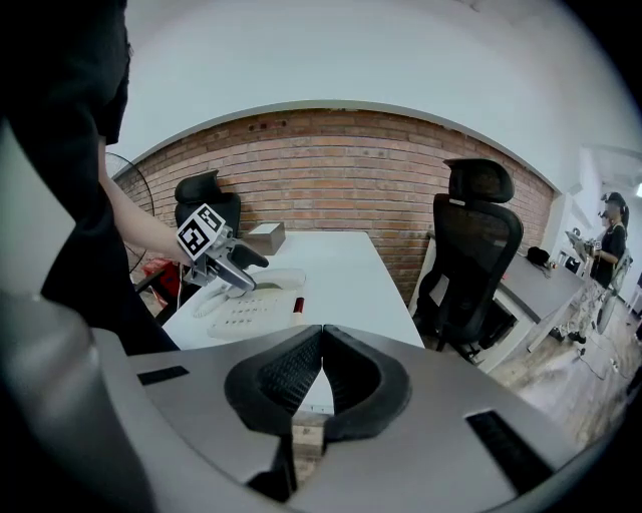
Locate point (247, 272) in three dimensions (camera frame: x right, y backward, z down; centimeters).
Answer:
(-26.6, -51.6, 8.0)

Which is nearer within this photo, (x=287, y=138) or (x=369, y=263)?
(x=369, y=263)

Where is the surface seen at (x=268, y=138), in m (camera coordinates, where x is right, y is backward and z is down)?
(-0.300, -0.732, -0.639)

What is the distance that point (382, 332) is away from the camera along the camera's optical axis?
0.944ft

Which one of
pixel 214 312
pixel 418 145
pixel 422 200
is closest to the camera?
pixel 214 312

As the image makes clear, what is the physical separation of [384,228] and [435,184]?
448 millimetres

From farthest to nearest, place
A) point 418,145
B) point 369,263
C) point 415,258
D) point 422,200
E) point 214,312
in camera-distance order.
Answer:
point 415,258, point 422,200, point 418,145, point 369,263, point 214,312

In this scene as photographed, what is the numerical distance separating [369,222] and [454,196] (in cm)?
49.3

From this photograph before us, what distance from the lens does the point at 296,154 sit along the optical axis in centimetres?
76.9

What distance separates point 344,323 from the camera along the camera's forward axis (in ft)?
1.042

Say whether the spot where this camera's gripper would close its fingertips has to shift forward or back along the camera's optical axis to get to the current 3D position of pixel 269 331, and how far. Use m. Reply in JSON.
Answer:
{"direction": "forward", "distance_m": 0.127}

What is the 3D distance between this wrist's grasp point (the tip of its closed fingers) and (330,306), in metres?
0.280

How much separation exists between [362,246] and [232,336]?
0.603 metres

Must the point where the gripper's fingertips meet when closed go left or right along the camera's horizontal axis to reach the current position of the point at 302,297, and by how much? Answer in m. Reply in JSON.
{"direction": "left", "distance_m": 0.029}

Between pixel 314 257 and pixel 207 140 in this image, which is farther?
pixel 207 140

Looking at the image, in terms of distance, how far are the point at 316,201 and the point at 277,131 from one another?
18.59 inches

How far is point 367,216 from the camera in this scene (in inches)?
35.20

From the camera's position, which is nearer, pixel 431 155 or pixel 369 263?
pixel 369 263

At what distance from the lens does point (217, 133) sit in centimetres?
70.7

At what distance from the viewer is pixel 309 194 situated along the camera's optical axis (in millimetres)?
859

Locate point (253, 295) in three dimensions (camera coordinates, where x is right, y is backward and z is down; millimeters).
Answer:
(-158, -332, 106)

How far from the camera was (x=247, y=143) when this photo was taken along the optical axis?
2.438 ft

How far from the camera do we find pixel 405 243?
0.953 metres

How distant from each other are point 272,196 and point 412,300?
130.0 centimetres

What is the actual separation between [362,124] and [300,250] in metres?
0.768

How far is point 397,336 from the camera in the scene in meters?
0.273

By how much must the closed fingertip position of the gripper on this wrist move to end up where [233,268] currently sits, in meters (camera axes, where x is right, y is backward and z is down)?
(-0.162, -0.162, -0.018)
